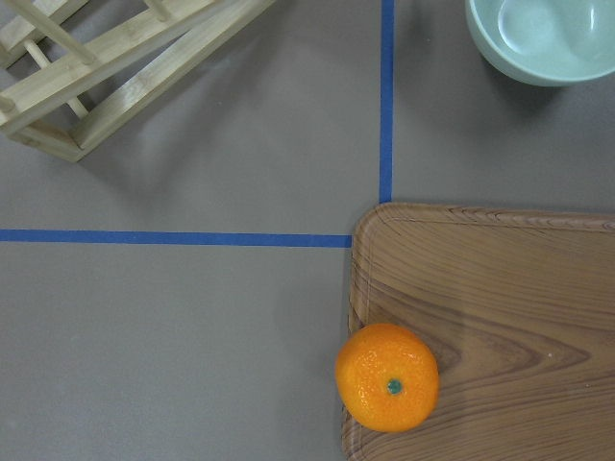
farther item, the orange vs the point at (104, 415): The point at (104, 415)
